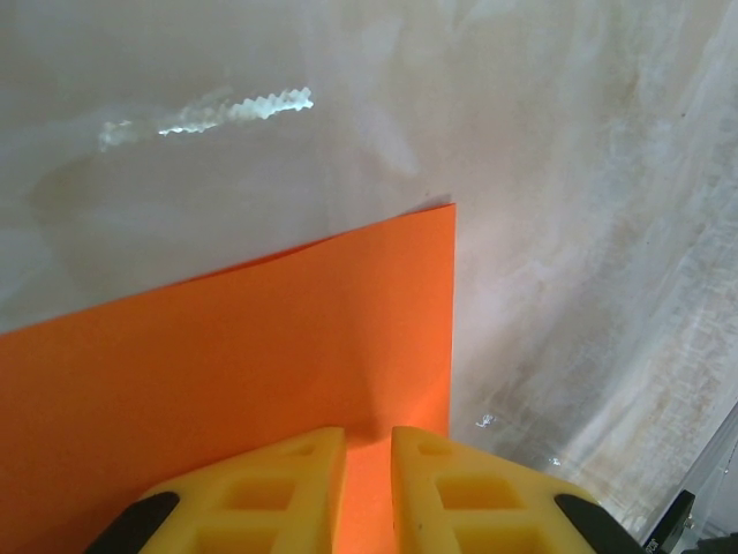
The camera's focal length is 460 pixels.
Q: Determine whether the spot at pixel (123, 410) or the spot at pixel (525, 124) is closer to the camera.
A: spot at pixel (123, 410)
Q: Of the spot at pixel (424, 293) and the spot at pixel (112, 507), which has the smaller depth?
A: spot at pixel (112, 507)
Q: In three-dimensional space, how far apart are the spot at pixel (424, 293) and the spot at pixel (400, 37)? Answer in inches.
A: 1.8
Q: Depth of the spot at pixel (362, 417) from the viewer? Answer in inches.
A: 3.7
Q: Please verify whether the lens is less than 5.2 inches from the spot at pixel (400, 37).
A: yes
Q: Give the depth of the spot at pixel (619, 493) relative to the camera. Answer in inches.
A: 10.7
